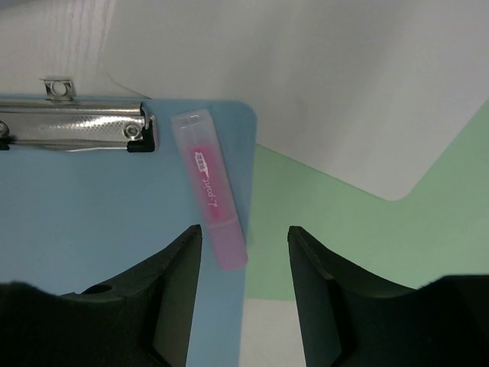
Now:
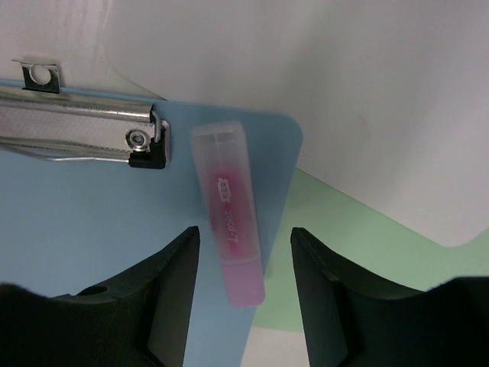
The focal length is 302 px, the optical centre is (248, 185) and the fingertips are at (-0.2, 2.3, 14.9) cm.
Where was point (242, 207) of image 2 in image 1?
[217, 176]
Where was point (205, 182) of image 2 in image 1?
[186, 157]
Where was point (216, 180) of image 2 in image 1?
[193, 154]
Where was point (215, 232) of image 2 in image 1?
[197, 199]
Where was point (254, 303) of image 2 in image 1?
[241, 265]
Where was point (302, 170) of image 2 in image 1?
[260, 145]
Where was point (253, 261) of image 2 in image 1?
[232, 224]
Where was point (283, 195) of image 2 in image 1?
[249, 166]
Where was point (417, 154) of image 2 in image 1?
[346, 123]
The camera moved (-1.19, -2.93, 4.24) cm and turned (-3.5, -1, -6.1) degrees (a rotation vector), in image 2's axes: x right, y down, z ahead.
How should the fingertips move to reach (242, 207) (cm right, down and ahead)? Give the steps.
Match in image 1: (217, 176)
Lens distortion: small
Without the rotation = (217, 176) rotated by (3.5, 1, 6.1) degrees = (224, 155)
Parallax in y = 155 - 207 = -52 px
Pixels from centre = 155 - 185 = -30 px
Depth = (focal length * move down - pixels from centre * move ahead) / parallax = (302 * (-2.93) - (-30) * 4.24) / (-52) = (-884.86 - (-127.2)) / (-52) = -757.66 / (-52) = 14.6 cm
Right of the camera = (x - centre x) * depth / focal length = (242 - 248) * 14.6 / 302 = -0.3 cm
Down from the camera = (y - centre y) * depth / focal length = (207 - 185) * 14.6 / 302 = 1.1 cm
From the fingertips = (right, down, depth) - fingertips = (-0.3, 1.1, 14.6) - (-0.2, 2.3, 14.9) = (-0.1, -1.2, -0.3) cm
Would the fingertips close on that exact spot? maybe
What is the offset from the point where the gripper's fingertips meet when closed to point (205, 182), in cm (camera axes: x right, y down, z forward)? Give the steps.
Match in image 1: (186, 157)
Lens distortion: small
Without the rotation = (186, 157) rotated by (3.5, 1, 6.1) degrees = (195, 132)
Parallax in y = 132 - 182 = -50 px
Pixels from centre = 132 - 185 = -53 px
Depth = (focal length * move down - pixels from centre * move ahead) / parallax = (302 * (-2.93) - (-53) * 4.24) / (-50) = (-884.86 - (-224.72)) / (-50) = -660.14 / (-50) = 13.2 cm
Right of the camera = (x - centre x) * depth / focal length = (205 - 248) * 13.2 / 302 = -1.9 cm
Down from the camera = (y - centre y) * depth / focal length = (182 - 185) * 13.2 / 302 = -0.1 cm
From the fingertips = (right, down, depth) - fingertips = (-1.9, -0.1, 13.2) - (-0.2, 2.3, 14.9) = (-1.7, -2.4, -1.7) cm
Would the fingertips close on that exact spot? no
